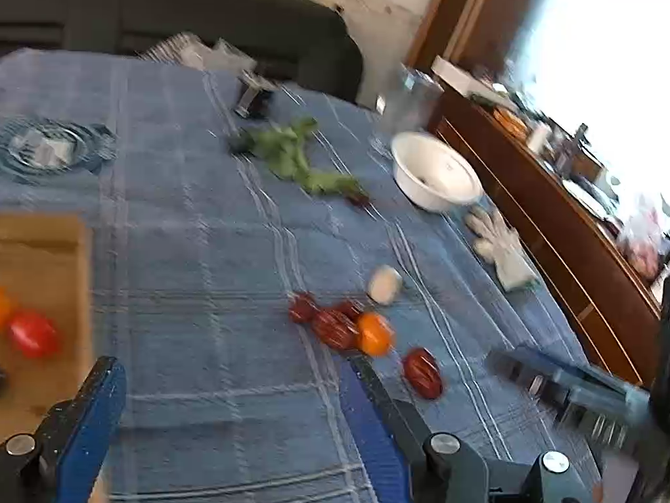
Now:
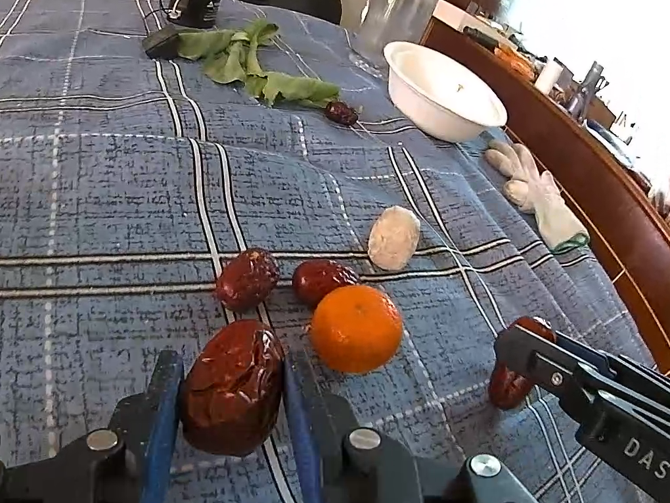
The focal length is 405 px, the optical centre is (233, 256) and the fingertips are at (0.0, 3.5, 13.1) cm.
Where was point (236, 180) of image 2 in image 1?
[298, 251]
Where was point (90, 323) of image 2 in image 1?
[238, 326]
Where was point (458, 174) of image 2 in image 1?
[436, 240]
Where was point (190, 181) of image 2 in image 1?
[275, 252]
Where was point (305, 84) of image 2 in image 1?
[336, 180]
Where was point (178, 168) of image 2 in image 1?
[269, 245]
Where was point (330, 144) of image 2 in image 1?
[351, 224]
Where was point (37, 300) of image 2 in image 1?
[208, 313]
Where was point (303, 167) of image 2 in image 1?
[334, 242]
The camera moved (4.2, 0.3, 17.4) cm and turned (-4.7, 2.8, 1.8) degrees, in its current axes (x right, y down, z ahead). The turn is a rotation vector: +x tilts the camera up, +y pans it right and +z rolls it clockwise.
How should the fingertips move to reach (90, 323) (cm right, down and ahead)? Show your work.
In image 1: (238, 326)
Lens distortion: small
Corrected for the turn = (238, 326) rotated by (4.7, -2.8, -1.8) degrees = (220, 292)
Parallax in x = 220 - 90 = 130 px
Pixels from centre = 220 - 233 = -13 px
Depth = (focal length * move right - pixels from centre * move ahead) / parallax = (405 * 4.2 - (-13) * 17.4) / 130 = (1701 - (-226.2)) / 130 = 1927.2 / 130 = 14.8 cm
Right of the camera ≈ -5.5 cm
Down from the camera ≈ 2.6 cm
Offset = (right, down, depth) - fingertips = (-5.5, 2.6, 14.8) - (0.0, 3.5, 13.1) = (-5.5, -0.9, 1.7) cm
Between the fingers? no
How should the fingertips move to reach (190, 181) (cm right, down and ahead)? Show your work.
In image 1: (275, 252)
Lens distortion: small
Corrected for the turn = (275, 252) rotated by (4.7, -2.8, -1.8) degrees = (255, 218)
Parallax in x = 255 - 190 = 65 px
Pixels from centre = 255 - 233 = 22 px
Depth = (focal length * move right - pixels from centre * move ahead) / parallax = (405 * 4.2 - 22 * 17.4) / 65 = (1701 - 382.8) / 65 = 1318.2 / 65 = 20.3 cm
Right of the camera = (x - centre x) * depth / focal length = (190 - 233) * 20.3 / 405 = -2.2 cm
Down from the camera = (y - centre y) * depth / focal length = (181 - 256) * 20.3 / 405 = -3.8 cm
Offset = (right, down, depth) - fingertips = (-2.2, -3.8, 20.3) - (0.0, 3.5, 13.1) = (-2.2, -7.3, 7.2) cm
Between the fingers? no
